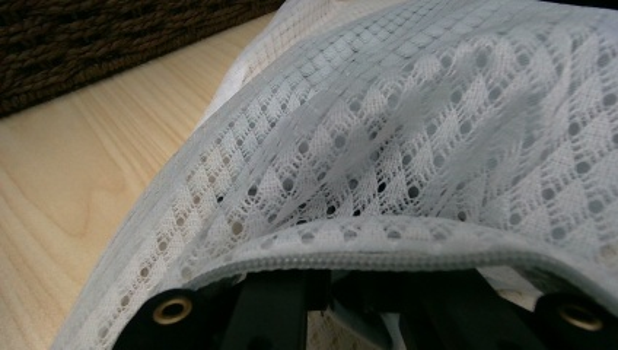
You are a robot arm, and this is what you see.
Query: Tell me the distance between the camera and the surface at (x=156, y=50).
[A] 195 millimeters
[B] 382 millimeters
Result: [A] 195 millimeters
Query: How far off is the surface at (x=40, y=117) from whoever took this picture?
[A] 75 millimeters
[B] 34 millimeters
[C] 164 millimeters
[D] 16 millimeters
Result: [C] 164 millimeters
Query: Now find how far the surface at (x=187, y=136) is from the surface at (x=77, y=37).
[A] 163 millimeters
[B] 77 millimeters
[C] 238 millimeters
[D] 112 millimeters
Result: [B] 77 millimeters
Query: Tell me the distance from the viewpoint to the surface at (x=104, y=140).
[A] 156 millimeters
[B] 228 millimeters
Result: [A] 156 millimeters
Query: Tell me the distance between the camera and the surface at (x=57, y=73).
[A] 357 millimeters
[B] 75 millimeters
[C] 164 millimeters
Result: [C] 164 millimeters
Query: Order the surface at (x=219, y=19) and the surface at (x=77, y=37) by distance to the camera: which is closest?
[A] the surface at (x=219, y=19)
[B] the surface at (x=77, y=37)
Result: [B] the surface at (x=77, y=37)
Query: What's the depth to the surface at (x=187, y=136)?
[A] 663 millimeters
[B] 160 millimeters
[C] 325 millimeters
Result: [B] 160 millimeters
